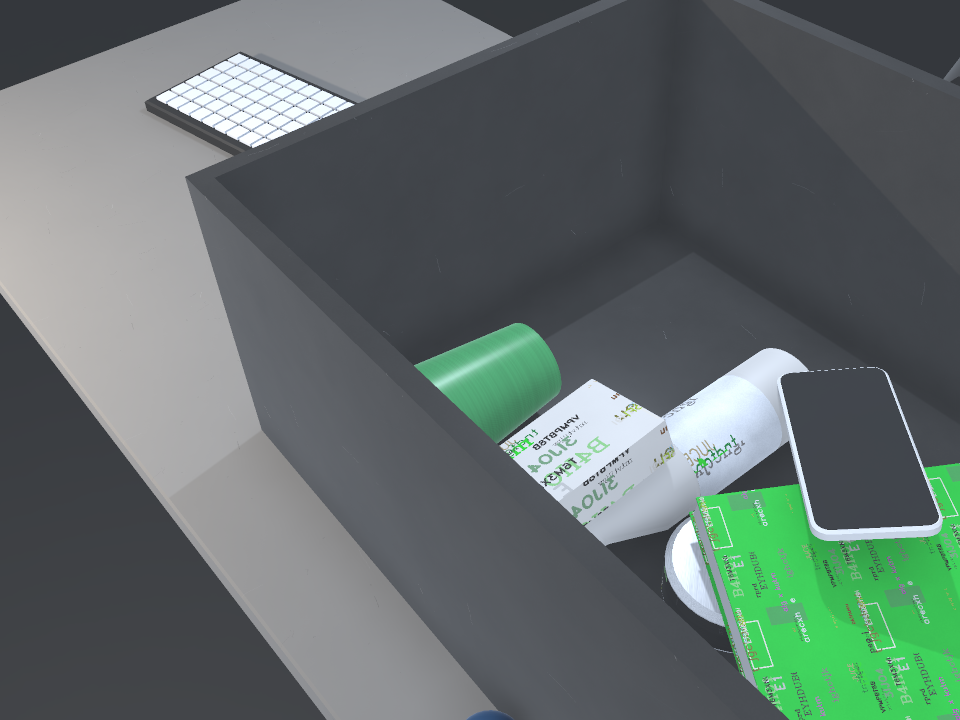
Of the phone @ (856, 456) and the spot at (179, 280), nearest the camera position is the phone @ (856, 456).
Straight-line distance, the phone @ (856, 456) to the spot at (597, 320): 26.0cm.
Judging by eye, the box @ (591, 449) is 59.9cm from the camera.
The spot at (461, 671) appears at a camera distance of 59.6cm.
The spot at (597, 320) is at a depth of 80.0cm.
The spot at (941, 259) sits 66.6cm from the camera.
The distance from the camera to the spot at (141, 284) is 86.4cm.
From the viewpoint of this photo, the spot at (589, 0) is 273.8cm away.
